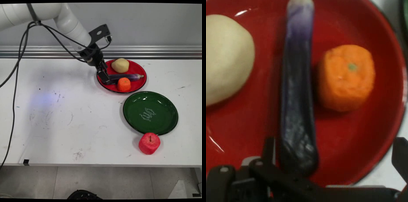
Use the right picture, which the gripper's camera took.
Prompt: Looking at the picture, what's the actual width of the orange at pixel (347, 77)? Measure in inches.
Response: ~2.1 inches

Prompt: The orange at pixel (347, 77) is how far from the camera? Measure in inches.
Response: ~9.5 inches

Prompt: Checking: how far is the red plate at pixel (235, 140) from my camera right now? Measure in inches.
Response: ~11.1 inches

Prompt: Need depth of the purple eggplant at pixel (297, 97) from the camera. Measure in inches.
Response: ~9.9 inches

